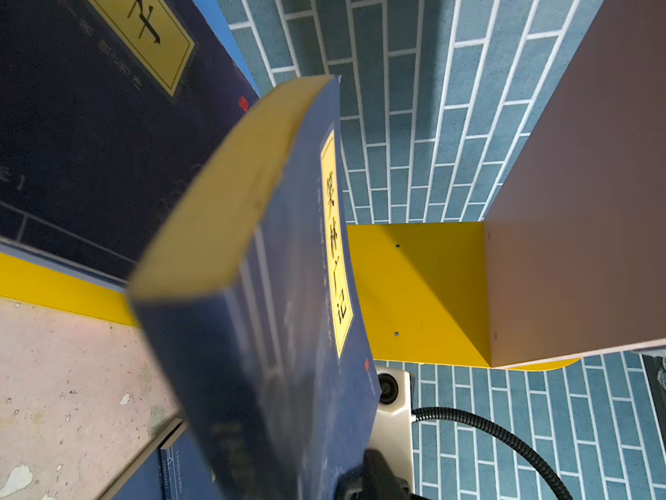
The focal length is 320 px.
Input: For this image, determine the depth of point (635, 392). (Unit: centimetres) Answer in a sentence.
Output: Point (635, 392) sits 73.2 centimetres from the camera.
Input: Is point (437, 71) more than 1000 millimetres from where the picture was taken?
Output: No
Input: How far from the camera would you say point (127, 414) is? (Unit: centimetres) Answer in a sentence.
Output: The range from the camera to point (127, 414) is 31.4 centimetres.
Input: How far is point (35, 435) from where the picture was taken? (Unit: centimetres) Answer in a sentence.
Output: In this image, the depth of point (35, 435) is roughly 22.9 centimetres.
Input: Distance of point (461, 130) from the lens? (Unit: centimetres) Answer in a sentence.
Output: From the viewpoint of this photo, point (461, 130) is 55.2 centimetres away.
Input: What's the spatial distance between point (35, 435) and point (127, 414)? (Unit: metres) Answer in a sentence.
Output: The real-world distance between point (35, 435) and point (127, 414) is approximately 0.091 metres.
